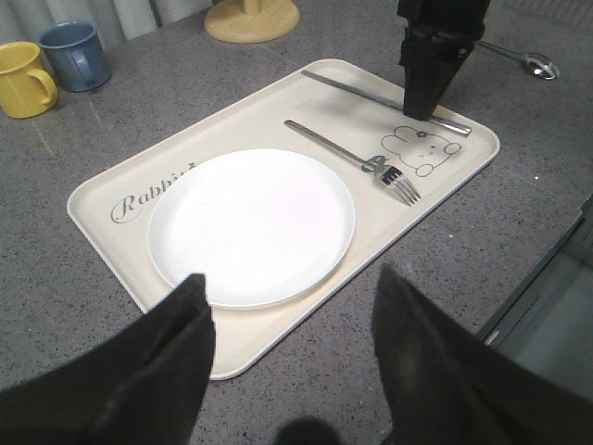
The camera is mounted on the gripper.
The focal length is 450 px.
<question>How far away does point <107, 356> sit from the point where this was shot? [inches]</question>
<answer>2.9in</answer>
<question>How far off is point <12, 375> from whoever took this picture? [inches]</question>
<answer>13.3in</answer>
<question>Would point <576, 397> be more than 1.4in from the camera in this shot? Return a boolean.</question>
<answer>True</answer>
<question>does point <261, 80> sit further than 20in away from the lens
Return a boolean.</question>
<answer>True</answer>
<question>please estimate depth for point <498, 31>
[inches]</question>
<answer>25.2in</answer>
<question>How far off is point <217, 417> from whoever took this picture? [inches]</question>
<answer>12.1in</answer>
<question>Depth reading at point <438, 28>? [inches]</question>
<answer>14.3in</answer>
